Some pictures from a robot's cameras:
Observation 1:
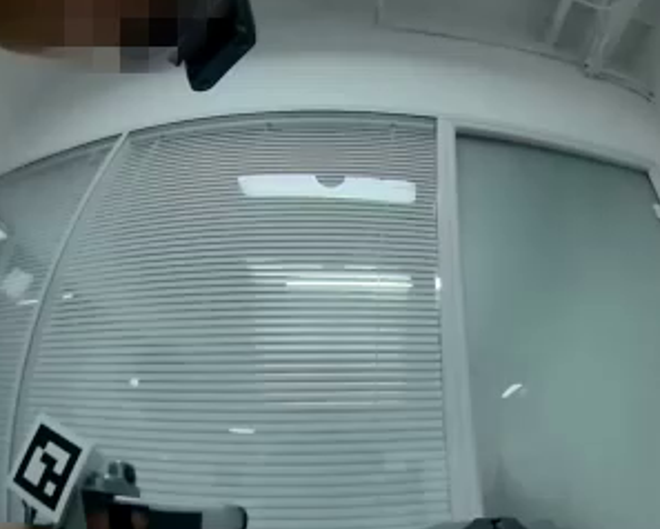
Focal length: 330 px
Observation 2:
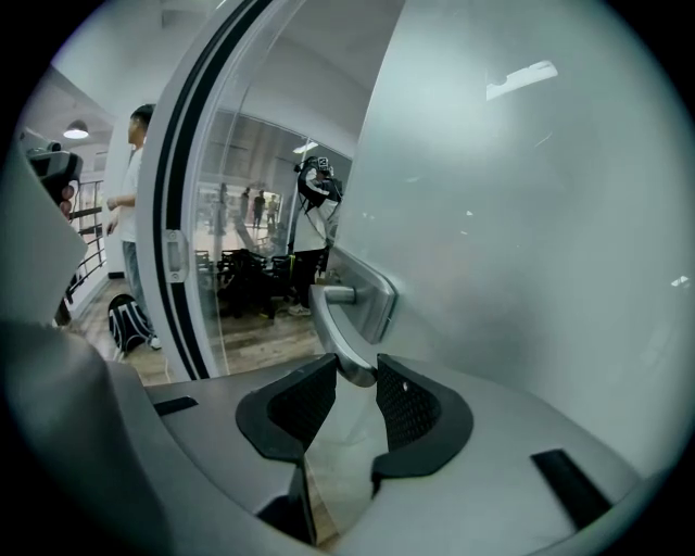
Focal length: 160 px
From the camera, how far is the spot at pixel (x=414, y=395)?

Estimated at 6.4 cm.

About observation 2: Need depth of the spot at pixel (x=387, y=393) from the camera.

I'd say 8.2 cm.

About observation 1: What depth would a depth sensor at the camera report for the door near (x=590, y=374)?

It's roughly 63.4 cm from the lens.

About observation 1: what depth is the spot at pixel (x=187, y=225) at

106.6 cm or so.

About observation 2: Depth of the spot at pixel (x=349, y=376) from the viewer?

The camera is 9.9 cm from the spot at pixel (x=349, y=376).

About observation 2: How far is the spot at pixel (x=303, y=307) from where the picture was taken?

176.1 cm.

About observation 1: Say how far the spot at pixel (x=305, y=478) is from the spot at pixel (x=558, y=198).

It's about 113.0 cm.

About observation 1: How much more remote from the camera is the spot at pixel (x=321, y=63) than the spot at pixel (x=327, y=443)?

Looks like 84.8 cm.

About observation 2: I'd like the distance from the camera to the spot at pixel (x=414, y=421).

6.1 cm.

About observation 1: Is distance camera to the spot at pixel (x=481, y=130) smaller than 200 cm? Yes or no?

yes

